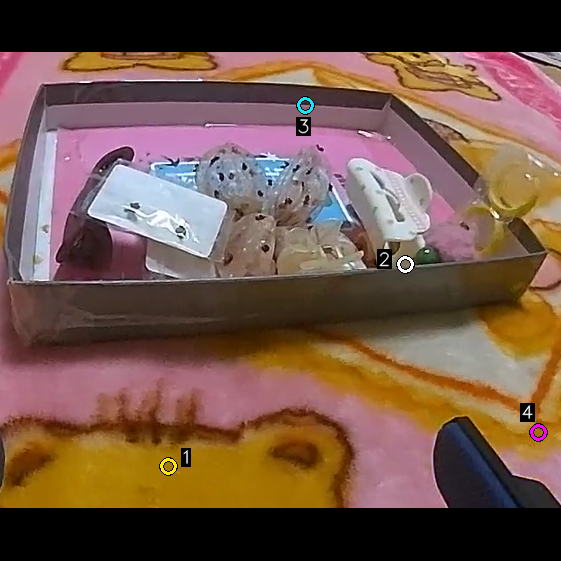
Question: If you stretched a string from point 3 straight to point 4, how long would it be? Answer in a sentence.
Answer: Point 3 and point 4 sit about 12.4 inches from each other.

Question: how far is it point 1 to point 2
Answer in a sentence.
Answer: distance from point 1 to point 2 is roughly 6.4 inches

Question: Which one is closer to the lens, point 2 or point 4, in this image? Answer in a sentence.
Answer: Depth-wise, of point 2 and point 4, the nearer is point 4.

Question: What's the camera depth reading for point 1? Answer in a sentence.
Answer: The estimated depth of point 1 from the camera is 7.6 inches.

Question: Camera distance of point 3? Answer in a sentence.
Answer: In camera coordinates, point 3 has a depth of 17.1 inches.

